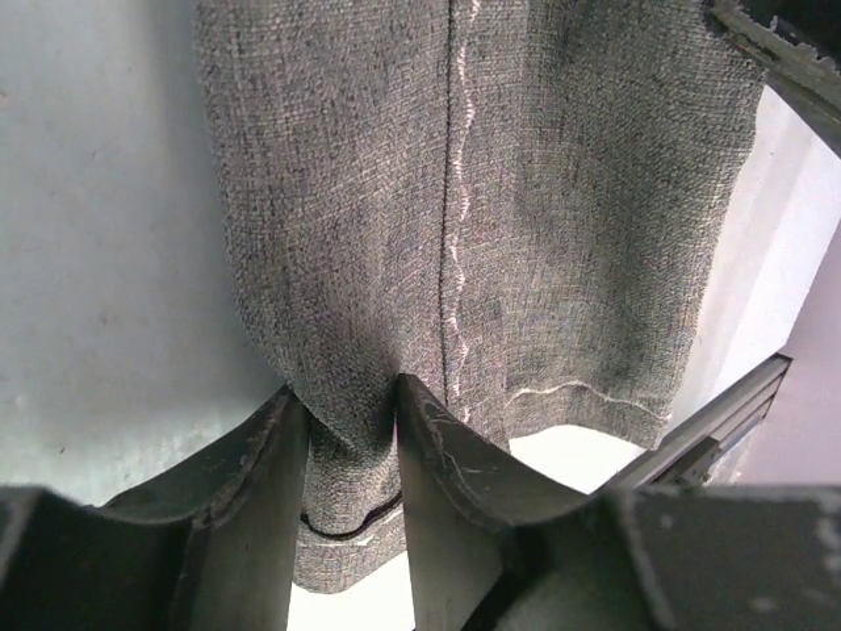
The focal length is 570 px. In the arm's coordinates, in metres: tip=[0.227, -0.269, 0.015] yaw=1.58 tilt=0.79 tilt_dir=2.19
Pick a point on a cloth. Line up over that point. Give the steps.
Cloth: pixel (480, 150)
Going straight down, the gripper lands at: (343, 385)
Error right in the picture: about 0.050 m
Error up in the picture: about 0.055 m
Picture right, in the arm's axes = (cos(yaw), sin(yaw)) = (cos(1.58), sin(1.58)) = (-0.009, 1.000)
Picture up, in the arm's axes = (-sin(yaw), cos(yaw)) = (-1.000, -0.009)
Move = error right * picture right + error up * picture up = 0.050 * (-0.009, 1.000) + 0.055 * (-1.000, -0.009) = (-0.055, 0.050) m
Goal = tip + move = (0.227, -0.269) + (-0.055, 0.050) = (0.172, -0.219) m
Distance to move = sqrt((-0.055)^2 + 0.050^2) = 0.074 m
Lined up already (within 0.02 m)? 0.074 >= 0.02, so no
